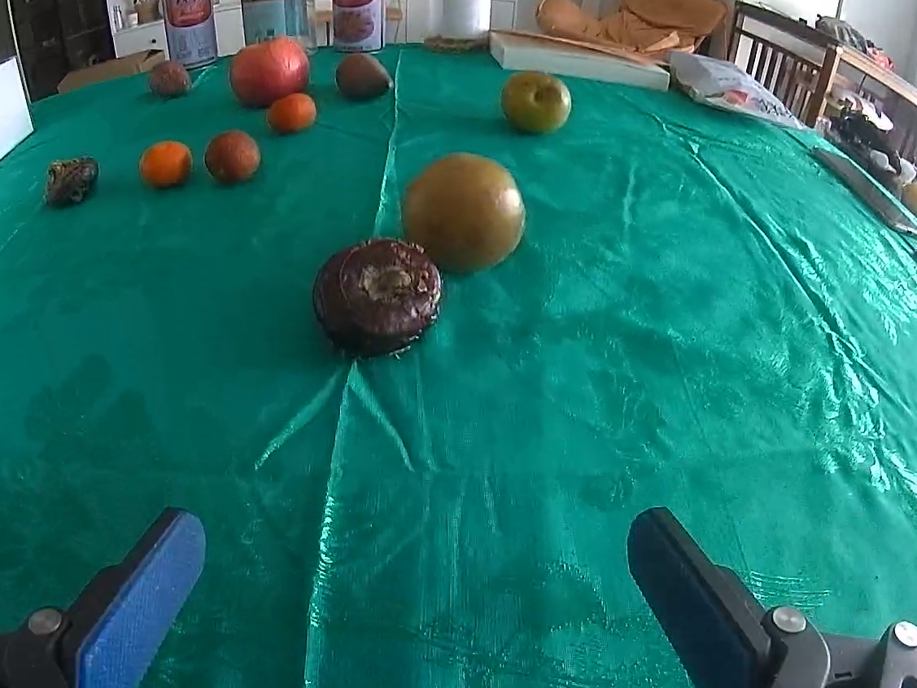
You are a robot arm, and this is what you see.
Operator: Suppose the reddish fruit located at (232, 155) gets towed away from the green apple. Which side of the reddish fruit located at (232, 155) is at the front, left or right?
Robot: left
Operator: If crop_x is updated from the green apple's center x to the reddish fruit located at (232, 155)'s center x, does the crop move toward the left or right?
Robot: left
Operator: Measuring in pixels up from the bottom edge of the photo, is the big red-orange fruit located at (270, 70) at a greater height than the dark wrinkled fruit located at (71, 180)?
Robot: yes
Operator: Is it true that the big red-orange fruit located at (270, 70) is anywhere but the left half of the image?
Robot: no
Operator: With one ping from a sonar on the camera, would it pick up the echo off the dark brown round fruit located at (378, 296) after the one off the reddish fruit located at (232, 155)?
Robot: no
